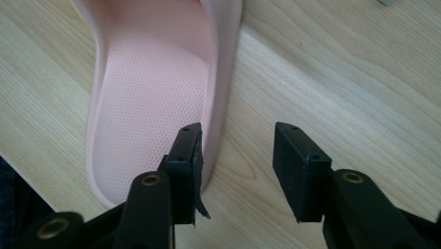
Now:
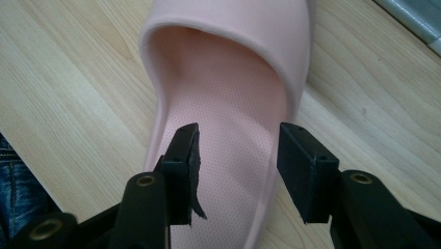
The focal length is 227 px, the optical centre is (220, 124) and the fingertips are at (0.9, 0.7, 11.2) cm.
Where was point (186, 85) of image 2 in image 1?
[124, 28]
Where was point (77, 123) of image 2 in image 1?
[26, 84]
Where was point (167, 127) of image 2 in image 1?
[107, 72]
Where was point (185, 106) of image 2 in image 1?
[126, 49]
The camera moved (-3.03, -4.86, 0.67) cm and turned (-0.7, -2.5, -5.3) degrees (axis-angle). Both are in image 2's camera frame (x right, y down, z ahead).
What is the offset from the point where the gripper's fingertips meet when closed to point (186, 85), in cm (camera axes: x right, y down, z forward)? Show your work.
Match in image 1: (124, 28)
Lens distortion: small
With the camera's turn undone = (124, 28) rotated by (0.7, 2.5, 5.3) degrees = (144, 18)
Shift in y = 18 - 85 = -67 px
Pixels from centre = 18 - 124 = -106 px
Depth = (focal length * move down - pixels from centre * move ahead) / shift = (227 * (-4.86) - (-106) * 0.67) / (-67) = (-1103.22 - (-71.02)) / (-67) = -1032.2 / (-67) = 15.4 cm
Right of the camera = (x - centre x) * depth / focal length = (186 - 220) * 15.4 / 227 = -2.3 cm
Down from the camera = (y - centre y) * depth / focal length = (85 - 124) * 15.4 / 227 = -2.6 cm
From the fingertips = (right, down, depth) - fingertips = (-2.3, -2.6, 15.4) - (0.9, 0.7, 11.2) = (-3.2, -3.3, 4.2) cm
If I closed now, would that point be between the fingertips? no
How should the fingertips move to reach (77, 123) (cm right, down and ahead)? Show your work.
Match in image 1: (26, 84)
Lens distortion: small
With the camera's turn undone = (26, 84) rotated by (0.7, 2.5, 5.3) degrees = (46, 66)
Shift in y = 66 - 123 = -57 px
Pixels from centre = 66 - 124 = -58 px
Depth = (focal length * move down - pixels from centre * move ahead) / shift = (227 * (-4.86) - (-58) * 0.67) / (-57) = (-1103.22 - (-38.86)) / (-57) = -1064.36 / (-57) = 18.7 cm
Right of the camera = (x - centre x) * depth / focal length = (77 - 220) * 18.7 / 227 = -11.8 cm
Down from the camera = (y - centre y) * depth / focal length = (123 - 124) * 18.7 / 227 = -0.1 cm
From the fingertips = (right, down, depth) - fingertips = (-11.8, -0.1, 18.7) - (0.9, 0.7, 11.2) = (-12.7, -0.8, 7.5) cm
If I closed now, would that point be between the fingertips? no
